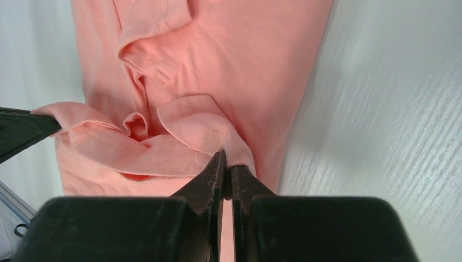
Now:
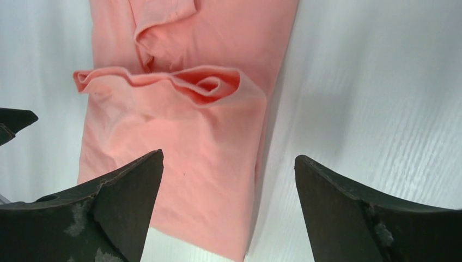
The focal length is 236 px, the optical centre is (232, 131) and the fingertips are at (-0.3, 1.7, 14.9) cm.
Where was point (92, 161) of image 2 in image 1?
[78, 189]
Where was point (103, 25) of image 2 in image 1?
[86, 30]
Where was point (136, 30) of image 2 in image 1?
[118, 44]
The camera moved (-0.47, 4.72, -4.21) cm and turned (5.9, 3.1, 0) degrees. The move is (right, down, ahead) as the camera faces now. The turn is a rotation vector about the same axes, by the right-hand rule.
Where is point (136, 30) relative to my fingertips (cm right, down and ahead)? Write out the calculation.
Same point in image 1: (118, 44)
Lens distortion: small
Corrected for the turn = (118, 44) rotated by (-5.9, -3.1, 0) degrees = (106, 69)
Disparity in y = 69 - 30 = 39 px
Pixels from centre = 69 - 131 = -62 px
Depth = (focal length * move down - pixels from centre * move ahead) / disparity = (236 * 4.72 - (-62) * (-4.21)) / 39 = (1113.92 - 261.02) / 39 = 852.9 / 39 = 21.9 cm
Right of the camera = (x - centre x) * depth / focal length = (136 - 232) * 21.9 / 236 = -8.9 cm
Down from the camera = (y - centre y) * depth / focal length = (30 - 131) * 21.9 / 236 = -9.4 cm
Offset = (right, down, depth) - fingertips = (-8.9, -9.4, 21.9) - (-0.3, 1.7, 14.9) = (-8.6, -11.1, 7.0) cm
Is that point where the fingertips would close? no
